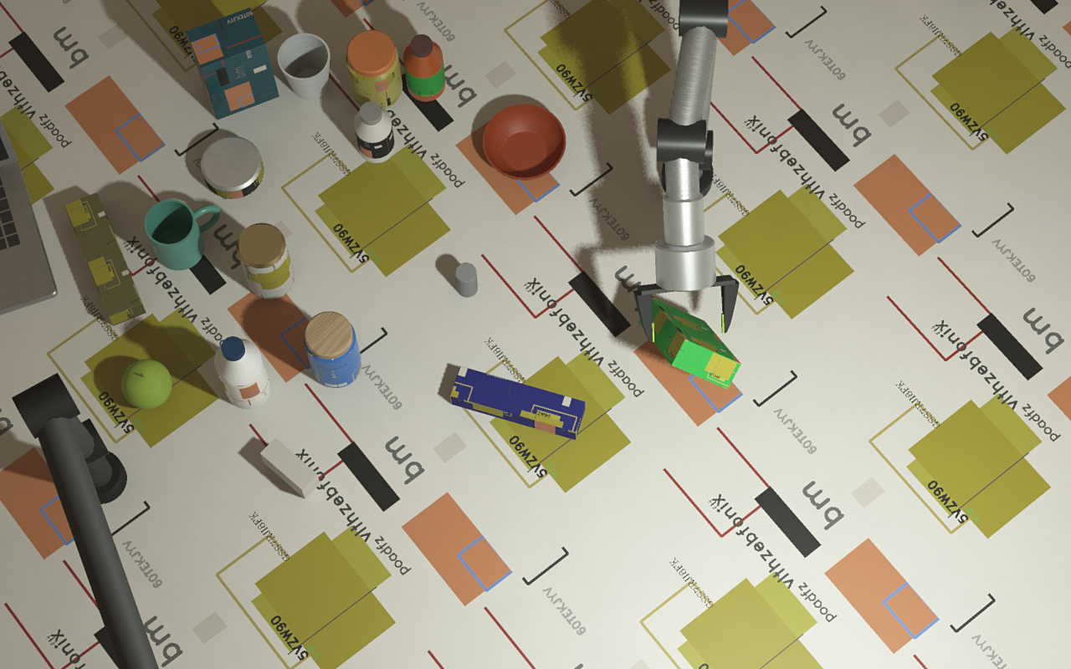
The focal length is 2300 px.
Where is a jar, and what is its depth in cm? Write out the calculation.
Pixel: (374, 68)
Endpoints: (367, 30), (379, 104)
Size in pixels = sqrt((379 - 367)^2 + (104 - 30)^2) = 75 px
Physical size: about 11.1 cm
Distance = focal length * physical size / size in pixels = 2300 * 11.1 / 75 = 340.4 cm
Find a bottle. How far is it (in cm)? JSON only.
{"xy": [424, 68], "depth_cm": 319.6}
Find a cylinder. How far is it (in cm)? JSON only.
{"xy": [466, 279], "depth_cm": 312.2}
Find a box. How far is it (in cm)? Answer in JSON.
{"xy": [692, 344], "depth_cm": 286.8}
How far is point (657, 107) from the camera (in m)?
3.27
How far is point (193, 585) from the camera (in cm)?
303.8
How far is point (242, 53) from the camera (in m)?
3.13
